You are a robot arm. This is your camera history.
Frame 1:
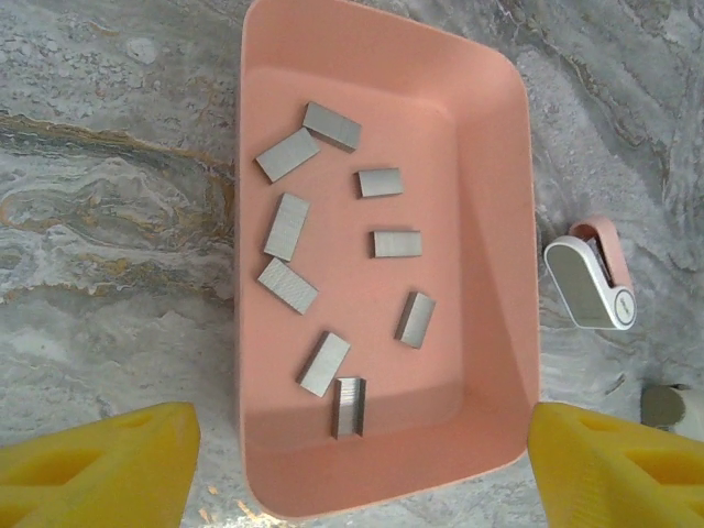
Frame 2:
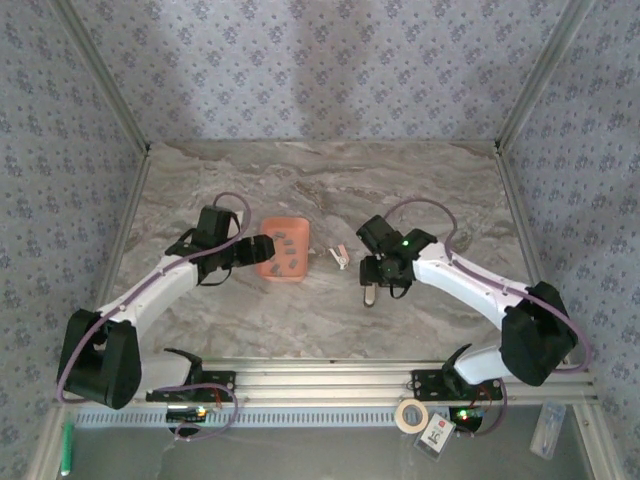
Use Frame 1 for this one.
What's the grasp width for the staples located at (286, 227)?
1.2 cm
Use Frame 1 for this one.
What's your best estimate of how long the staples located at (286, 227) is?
2.7 cm
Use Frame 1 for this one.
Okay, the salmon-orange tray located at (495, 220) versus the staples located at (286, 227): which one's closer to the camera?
The staples
